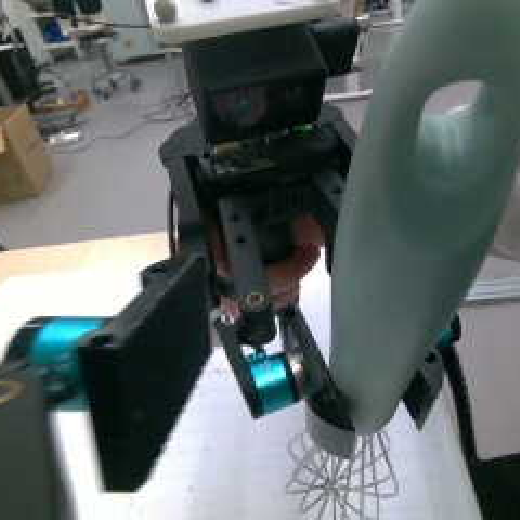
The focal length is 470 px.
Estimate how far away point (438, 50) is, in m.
0.062
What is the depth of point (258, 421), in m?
0.385
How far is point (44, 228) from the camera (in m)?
2.061
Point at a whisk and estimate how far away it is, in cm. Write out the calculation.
Pixel: (343, 486)
Edge pixels: (293, 476), (392, 473)
Size in the image = sqrt((392 - 293)^2 + (476 - 473)^2) = 99 px
Actual size ≈ 7.3 cm
Distance = focal length * actual size / size in the image = 470 * 7.3 / 99 = 34.7 cm
